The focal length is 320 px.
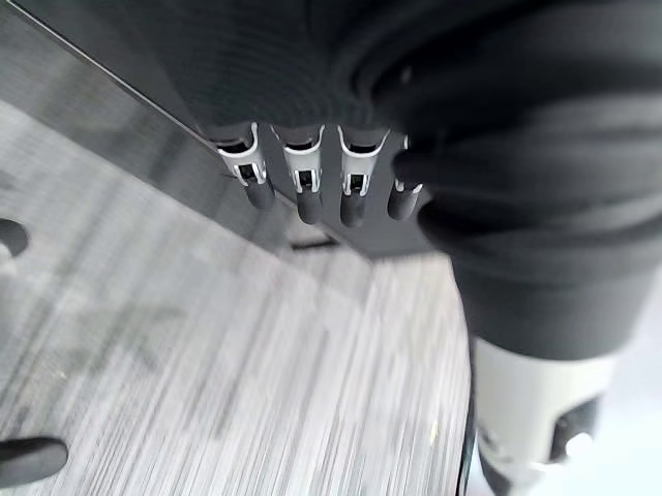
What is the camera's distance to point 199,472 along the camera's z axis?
61.5 centimetres

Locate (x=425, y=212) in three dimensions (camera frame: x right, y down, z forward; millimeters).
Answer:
(21, -13, 76)

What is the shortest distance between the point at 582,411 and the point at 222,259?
67.5 centimetres

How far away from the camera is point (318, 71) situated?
0.064m

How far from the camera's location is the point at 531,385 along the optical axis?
0.079m

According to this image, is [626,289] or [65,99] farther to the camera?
[65,99]

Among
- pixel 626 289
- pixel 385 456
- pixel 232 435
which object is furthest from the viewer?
pixel 385 456

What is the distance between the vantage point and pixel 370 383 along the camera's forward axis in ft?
3.245

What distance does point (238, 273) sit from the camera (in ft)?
2.305

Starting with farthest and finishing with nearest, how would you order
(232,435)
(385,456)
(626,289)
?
(385,456) → (232,435) → (626,289)

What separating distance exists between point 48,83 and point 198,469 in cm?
70.6

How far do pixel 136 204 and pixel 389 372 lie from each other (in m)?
0.841

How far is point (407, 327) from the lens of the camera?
113.4cm

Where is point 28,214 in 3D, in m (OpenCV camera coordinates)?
(-0.457, -0.079, 0.477)

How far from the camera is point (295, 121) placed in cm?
8.1

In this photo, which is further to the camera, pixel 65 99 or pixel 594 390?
pixel 65 99

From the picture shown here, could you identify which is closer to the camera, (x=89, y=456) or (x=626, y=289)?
(x=626, y=289)

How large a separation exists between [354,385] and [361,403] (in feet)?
0.207

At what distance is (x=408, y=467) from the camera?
108.1cm

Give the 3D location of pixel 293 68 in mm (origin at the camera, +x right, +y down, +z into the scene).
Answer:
(-9, -40, 64)

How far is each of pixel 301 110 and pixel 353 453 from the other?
1.013 meters

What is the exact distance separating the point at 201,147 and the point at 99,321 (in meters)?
0.377

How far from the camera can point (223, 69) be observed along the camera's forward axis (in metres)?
0.069
